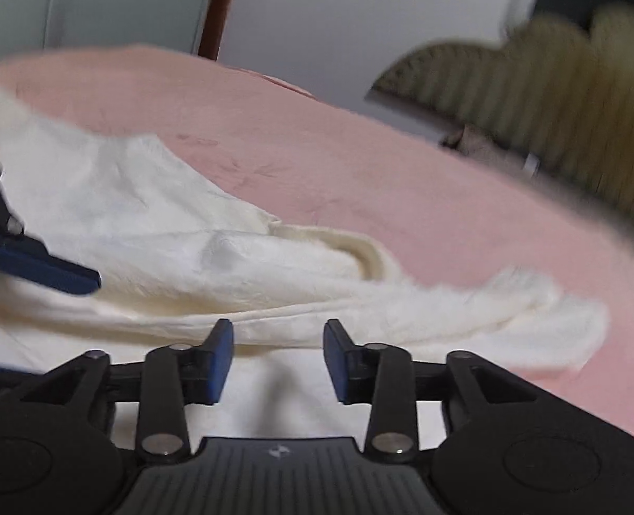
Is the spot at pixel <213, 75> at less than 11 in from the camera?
no
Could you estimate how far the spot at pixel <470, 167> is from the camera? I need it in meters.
roughly 0.666 m
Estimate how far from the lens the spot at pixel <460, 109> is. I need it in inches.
roughly 51.9 in
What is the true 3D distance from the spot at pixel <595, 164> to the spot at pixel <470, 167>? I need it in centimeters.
roughly 96.8 cm
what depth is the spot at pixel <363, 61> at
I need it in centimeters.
roughly 140.5 cm
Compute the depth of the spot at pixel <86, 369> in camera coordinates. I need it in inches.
roughly 2.9 in
